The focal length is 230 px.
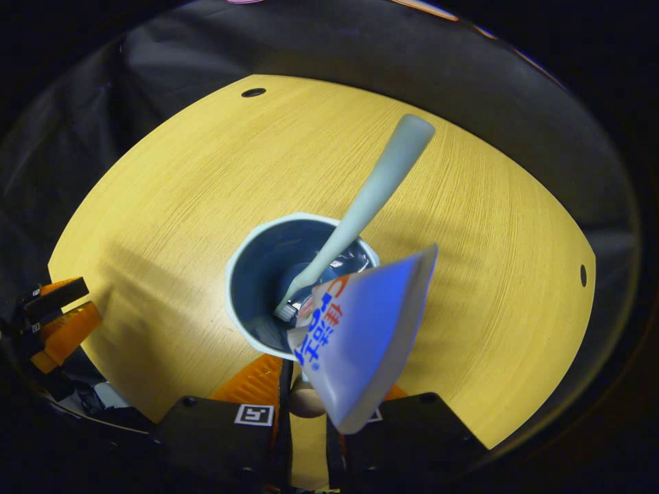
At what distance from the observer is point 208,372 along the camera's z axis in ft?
0.57

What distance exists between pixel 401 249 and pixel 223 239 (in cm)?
20.0

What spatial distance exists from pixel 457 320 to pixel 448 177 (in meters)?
0.22

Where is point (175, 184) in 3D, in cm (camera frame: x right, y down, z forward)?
(-22.6, -11.0, 25.9)

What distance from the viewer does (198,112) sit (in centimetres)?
33.0

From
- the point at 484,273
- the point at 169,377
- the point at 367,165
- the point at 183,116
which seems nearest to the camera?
the point at 169,377

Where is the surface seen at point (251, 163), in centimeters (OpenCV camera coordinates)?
(-10.5, -13.2, 27.2)

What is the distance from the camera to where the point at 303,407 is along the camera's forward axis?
7.8 cm

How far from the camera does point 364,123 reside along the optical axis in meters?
0.31

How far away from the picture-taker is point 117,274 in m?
0.20

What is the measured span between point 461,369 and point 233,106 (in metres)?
0.62

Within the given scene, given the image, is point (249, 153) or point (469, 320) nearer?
point (469, 320)

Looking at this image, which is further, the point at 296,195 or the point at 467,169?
the point at 467,169

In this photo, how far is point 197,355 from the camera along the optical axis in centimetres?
17.9

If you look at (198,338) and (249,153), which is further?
(249,153)

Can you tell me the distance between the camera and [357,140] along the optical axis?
29.5 centimetres

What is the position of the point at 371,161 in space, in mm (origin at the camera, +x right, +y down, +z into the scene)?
(60, -132, 279)

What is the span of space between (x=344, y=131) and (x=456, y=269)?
273 mm

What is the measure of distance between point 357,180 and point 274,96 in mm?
312

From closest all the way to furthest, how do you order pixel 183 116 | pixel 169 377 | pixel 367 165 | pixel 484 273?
pixel 169 377 < pixel 484 273 < pixel 367 165 < pixel 183 116

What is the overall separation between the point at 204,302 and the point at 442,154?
0.41 metres

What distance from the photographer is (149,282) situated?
204mm

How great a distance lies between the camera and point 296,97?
0.35m
